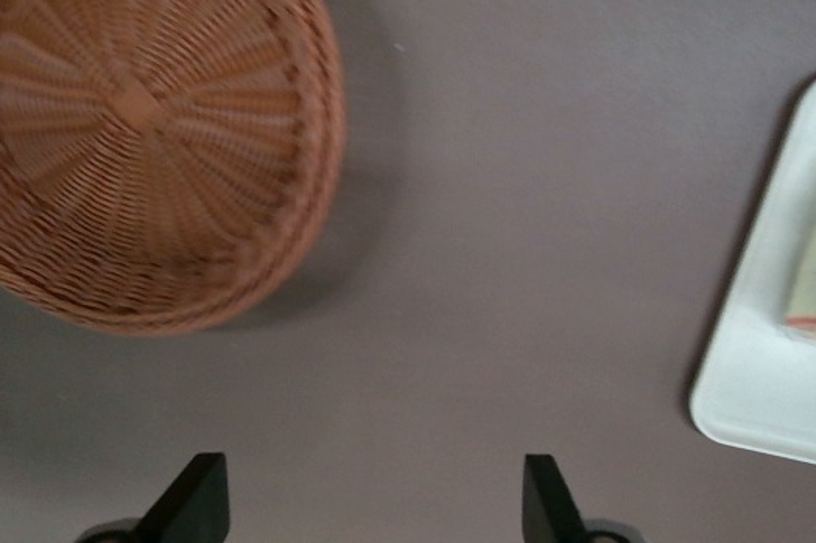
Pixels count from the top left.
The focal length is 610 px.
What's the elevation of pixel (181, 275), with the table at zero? 2 centimeters.
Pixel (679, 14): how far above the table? 0 centimeters.
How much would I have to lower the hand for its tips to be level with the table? 27 centimeters.
